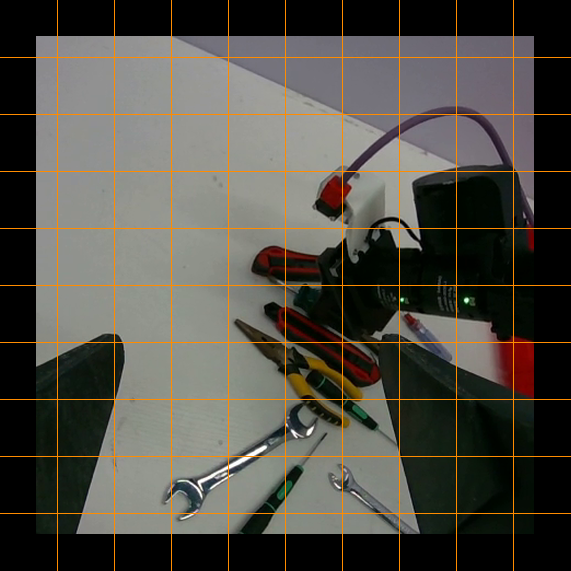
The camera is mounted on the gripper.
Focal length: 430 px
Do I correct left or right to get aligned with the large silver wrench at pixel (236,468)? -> Left.
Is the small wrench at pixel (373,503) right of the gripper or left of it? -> Right.
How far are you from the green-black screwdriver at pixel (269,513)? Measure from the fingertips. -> Around 300 mm.
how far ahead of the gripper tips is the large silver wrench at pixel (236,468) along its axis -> Around 46 mm.
